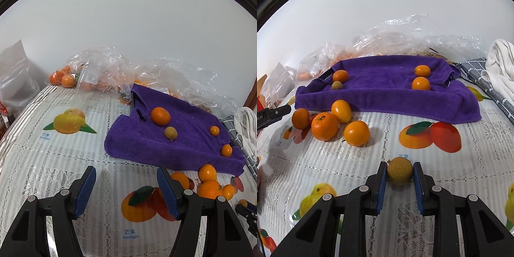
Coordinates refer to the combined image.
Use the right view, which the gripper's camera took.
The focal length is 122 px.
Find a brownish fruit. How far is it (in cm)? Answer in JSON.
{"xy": [399, 173], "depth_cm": 10.1}
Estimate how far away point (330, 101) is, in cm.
18.5
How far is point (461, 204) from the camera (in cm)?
6.3
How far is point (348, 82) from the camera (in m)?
0.258
